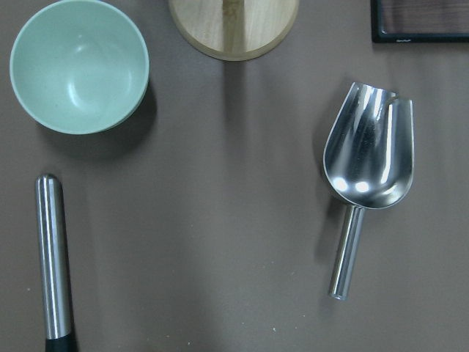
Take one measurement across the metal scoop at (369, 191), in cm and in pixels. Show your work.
Physical size ≈ 7.7 cm
Edges: (334, 191), (407, 191)
Apparent size = 407 − 334 = 73 px
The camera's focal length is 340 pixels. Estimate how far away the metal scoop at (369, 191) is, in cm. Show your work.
Depth = focal length × physical size / apparent size = 340 × 7.7 / 73 = 35.9 cm
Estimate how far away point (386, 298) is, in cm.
39.1
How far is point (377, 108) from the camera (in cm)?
38.6
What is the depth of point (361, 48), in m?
0.400
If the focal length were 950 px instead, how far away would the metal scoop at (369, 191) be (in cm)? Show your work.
Depth = focal length × physical size / apparent size = 950 × 7.7 / 73 = 100.2 cm
